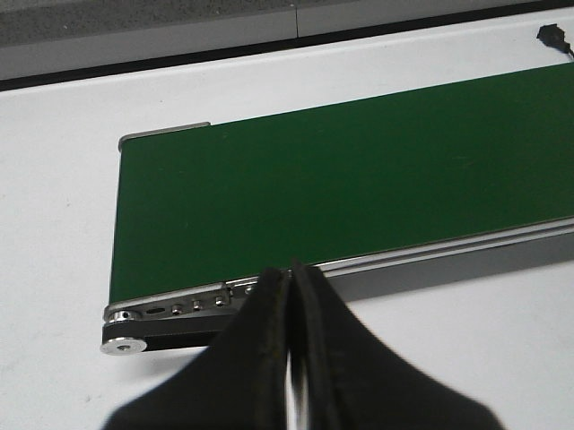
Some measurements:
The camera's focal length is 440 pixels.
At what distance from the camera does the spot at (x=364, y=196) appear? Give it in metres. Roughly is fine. Looks like 0.33m.
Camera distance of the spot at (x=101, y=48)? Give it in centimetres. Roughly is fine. 52cm from the camera.
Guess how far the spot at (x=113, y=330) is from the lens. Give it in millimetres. Roughly 278mm from the viewpoint.
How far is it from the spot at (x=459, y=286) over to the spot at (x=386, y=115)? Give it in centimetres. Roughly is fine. Close to 15cm.
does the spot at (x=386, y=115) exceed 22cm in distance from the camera yes
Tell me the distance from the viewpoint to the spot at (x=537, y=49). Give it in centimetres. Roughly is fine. I'd estimate 51cm.
